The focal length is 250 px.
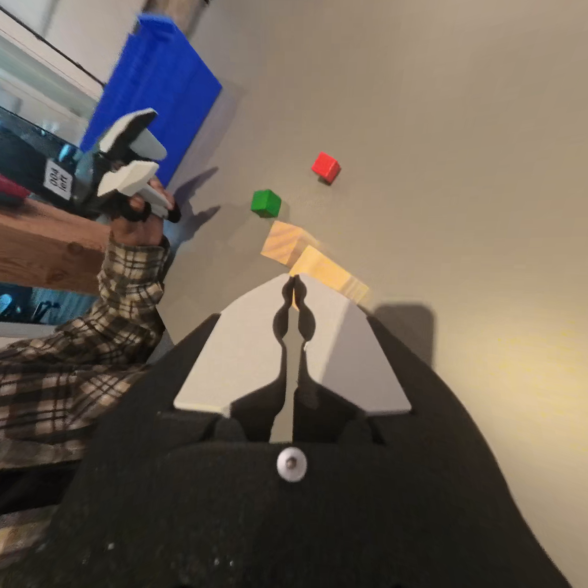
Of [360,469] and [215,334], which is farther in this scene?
[215,334]

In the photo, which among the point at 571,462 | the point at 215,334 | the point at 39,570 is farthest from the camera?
the point at 571,462

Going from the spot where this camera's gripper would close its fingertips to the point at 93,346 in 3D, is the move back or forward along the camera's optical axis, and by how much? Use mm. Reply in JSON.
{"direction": "forward", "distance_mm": 288}

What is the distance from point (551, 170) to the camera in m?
0.175

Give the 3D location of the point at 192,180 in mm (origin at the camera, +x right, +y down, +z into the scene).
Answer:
(-183, -205, 444)

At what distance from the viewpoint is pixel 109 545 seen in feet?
0.128

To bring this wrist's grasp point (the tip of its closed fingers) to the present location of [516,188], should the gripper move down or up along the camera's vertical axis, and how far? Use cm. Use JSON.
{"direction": "up", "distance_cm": 6.9}

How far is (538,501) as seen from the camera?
14.9 centimetres

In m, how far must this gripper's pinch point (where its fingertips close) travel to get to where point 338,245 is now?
0.130

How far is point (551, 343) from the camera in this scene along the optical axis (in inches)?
6.26

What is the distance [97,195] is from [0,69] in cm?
480.5

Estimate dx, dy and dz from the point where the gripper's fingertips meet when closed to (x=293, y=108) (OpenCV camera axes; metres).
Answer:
(0.000, -0.242, 0.190)

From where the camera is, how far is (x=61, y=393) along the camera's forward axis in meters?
0.340

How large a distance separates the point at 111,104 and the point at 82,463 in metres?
0.722

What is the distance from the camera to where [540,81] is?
0.188 m

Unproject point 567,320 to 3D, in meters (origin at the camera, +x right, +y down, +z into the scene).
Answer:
(0.174, 0.017, 0.157)

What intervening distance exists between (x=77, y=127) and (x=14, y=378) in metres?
4.816

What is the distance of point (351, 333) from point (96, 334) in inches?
20.43

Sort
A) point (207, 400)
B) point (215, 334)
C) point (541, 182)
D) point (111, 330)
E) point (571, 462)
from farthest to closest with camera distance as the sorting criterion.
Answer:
point (111, 330)
point (541, 182)
point (571, 462)
point (215, 334)
point (207, 400)

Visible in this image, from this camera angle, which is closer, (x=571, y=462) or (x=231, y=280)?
(x=571, y=462)

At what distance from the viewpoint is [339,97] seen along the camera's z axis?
29.4 cm

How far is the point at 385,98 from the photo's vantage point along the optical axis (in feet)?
0.850

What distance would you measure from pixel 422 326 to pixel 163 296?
1.310 feet

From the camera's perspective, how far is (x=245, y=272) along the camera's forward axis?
327 mm

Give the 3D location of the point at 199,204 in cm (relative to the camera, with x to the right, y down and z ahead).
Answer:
(-16.1, -15.2, 41.8)

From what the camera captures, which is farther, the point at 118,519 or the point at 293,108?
the point at 293,108
